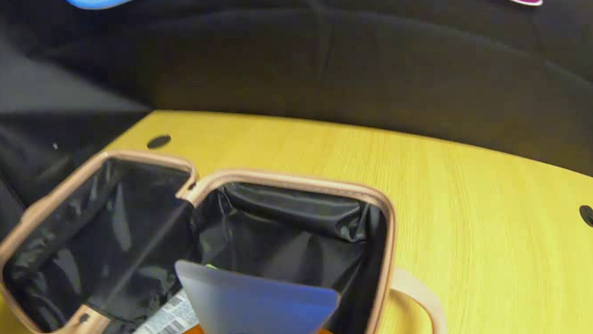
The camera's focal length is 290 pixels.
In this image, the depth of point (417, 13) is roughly 30.3 cm.
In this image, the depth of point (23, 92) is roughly 45.4 cm.
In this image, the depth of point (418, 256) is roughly 30.7 cm.
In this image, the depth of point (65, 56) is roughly 44.8 cm.
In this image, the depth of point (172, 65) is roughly 46.9 cm.
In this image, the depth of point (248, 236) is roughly 32.4 cm.
